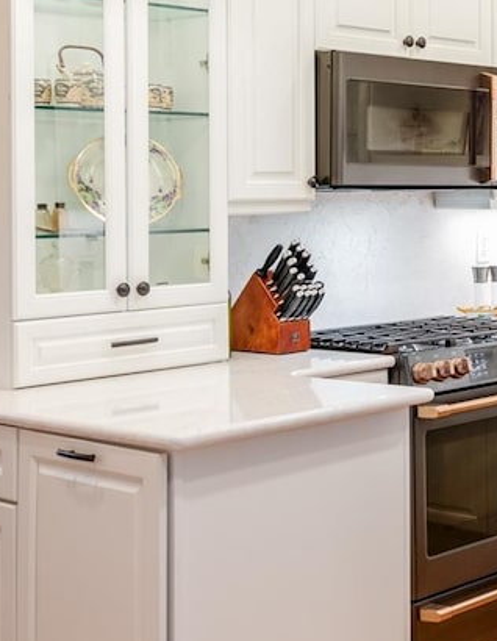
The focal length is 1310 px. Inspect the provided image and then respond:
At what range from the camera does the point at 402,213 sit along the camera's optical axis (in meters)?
4.58

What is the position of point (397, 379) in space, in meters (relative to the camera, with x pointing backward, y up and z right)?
(-3.60, -0.16, 0.41)

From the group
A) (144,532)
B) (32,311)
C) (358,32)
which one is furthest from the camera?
(358,32)

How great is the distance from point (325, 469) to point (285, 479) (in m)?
0.13

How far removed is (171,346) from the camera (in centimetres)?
343

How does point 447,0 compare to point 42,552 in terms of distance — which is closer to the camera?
point 42,552

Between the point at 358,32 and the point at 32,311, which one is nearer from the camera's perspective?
the point at 32,311

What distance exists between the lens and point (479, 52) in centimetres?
431

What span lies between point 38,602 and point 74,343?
69 cm

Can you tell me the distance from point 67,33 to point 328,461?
1.22 m

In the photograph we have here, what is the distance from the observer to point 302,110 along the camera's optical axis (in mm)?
3734

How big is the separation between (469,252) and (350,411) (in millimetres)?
2203

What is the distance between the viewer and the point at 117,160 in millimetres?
3243

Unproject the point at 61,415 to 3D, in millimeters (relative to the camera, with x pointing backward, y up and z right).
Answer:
(-2723, -195, -387)

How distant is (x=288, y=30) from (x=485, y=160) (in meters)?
0.94

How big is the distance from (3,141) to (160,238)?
519mm

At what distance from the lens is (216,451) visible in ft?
8.44

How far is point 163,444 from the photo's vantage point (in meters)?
2.46

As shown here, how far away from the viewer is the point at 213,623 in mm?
2576

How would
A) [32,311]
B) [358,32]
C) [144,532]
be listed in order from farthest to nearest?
[358,32], [32,311], [144,532]

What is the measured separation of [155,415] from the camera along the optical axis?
2.70 meters

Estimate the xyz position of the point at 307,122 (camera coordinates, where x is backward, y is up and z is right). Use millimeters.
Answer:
(-3754, 571, 169)

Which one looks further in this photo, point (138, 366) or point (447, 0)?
point (447, 0)
